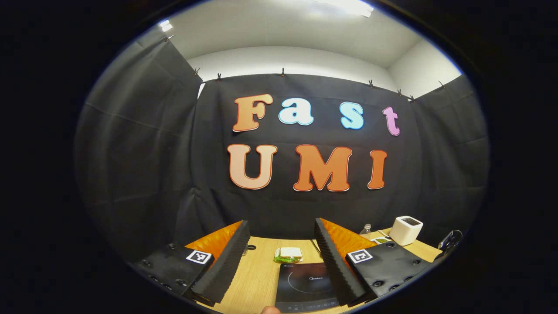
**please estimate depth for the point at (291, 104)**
Roughly 87.4 centimeters from the viewpoint.

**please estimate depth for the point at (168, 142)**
Roughly 58.4 centimeters from the viewpoint.

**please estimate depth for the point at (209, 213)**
Roughly 77.9 centimeters from the viewpoint.

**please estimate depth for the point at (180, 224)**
Roughly 55.5 centimeters from the viewpoint.

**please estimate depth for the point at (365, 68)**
Roughly 101.2 centimeters from the viewpoint.

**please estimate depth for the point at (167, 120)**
Roughly 56.0 centimeters from the viewpoint.

